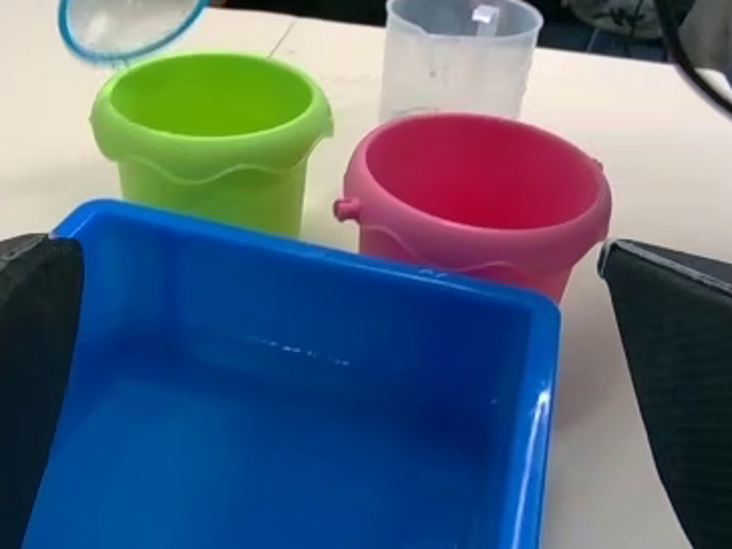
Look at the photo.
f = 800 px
Given pixel (159, 198) and pixel (41, 405), return the one closer to the camera. Reply in plain English.

It looks like pixel (41, 405) is nearer.

Range to pixel (684, 342)? Reply in plain English.

Pixel (684, 342) sits about 82 mm away.

Pixel (5, 294) closer than 54 mm to the lens? Write 1 for yes and 0 for no.

0

